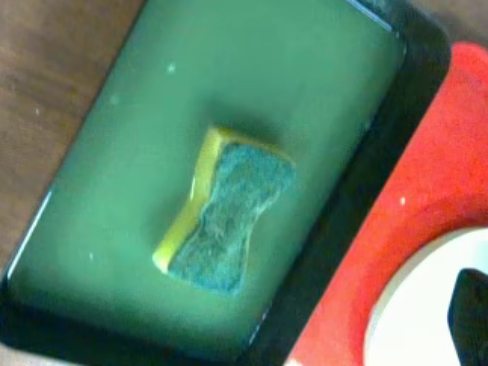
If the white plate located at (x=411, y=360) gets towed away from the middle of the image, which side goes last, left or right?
Left.
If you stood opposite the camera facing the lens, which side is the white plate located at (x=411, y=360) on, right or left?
Left.
